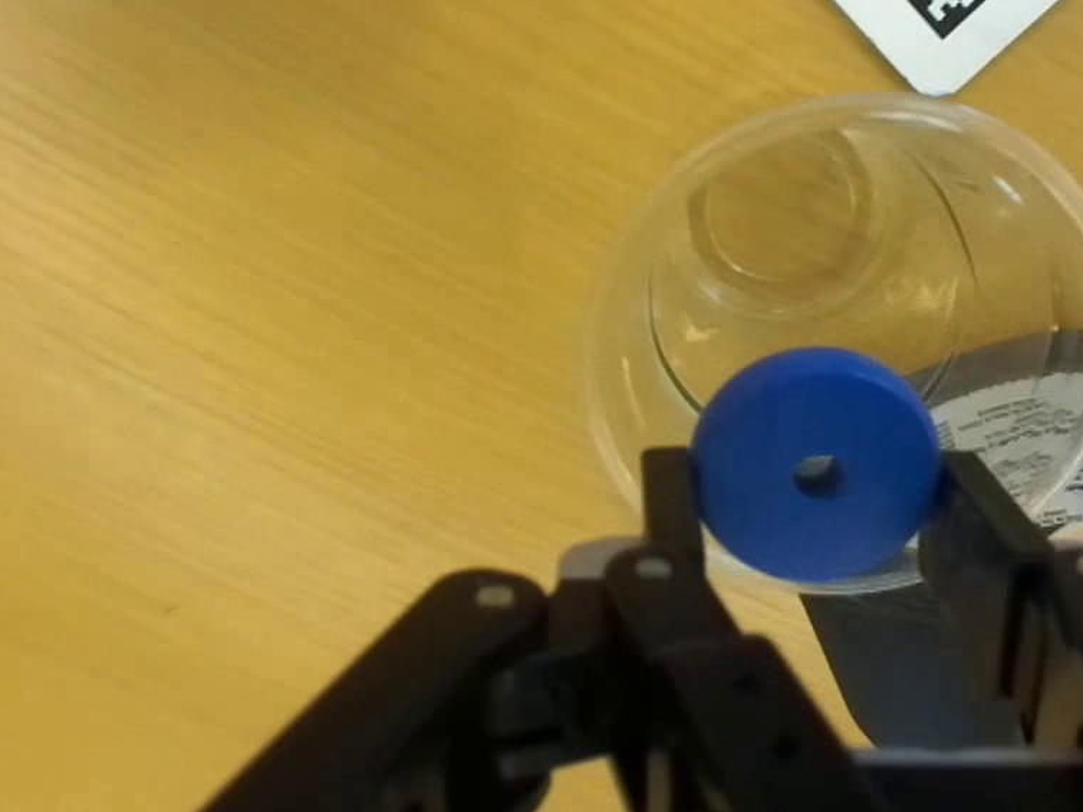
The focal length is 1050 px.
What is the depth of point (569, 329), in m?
0.300
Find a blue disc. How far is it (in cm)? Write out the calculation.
Pixel: (819, 459)
Edge pixels: (801, 350), (833, 579)
Size in pixels = √((833 − 801)² + (579 − 350)²) = 231 px
True size ≈ 3.8 cm
Depth = focal length × true size / size in pixels = 1050 × 3.8 / 231 = 17.3 cm
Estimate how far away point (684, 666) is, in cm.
9.9
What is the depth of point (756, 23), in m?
0.265
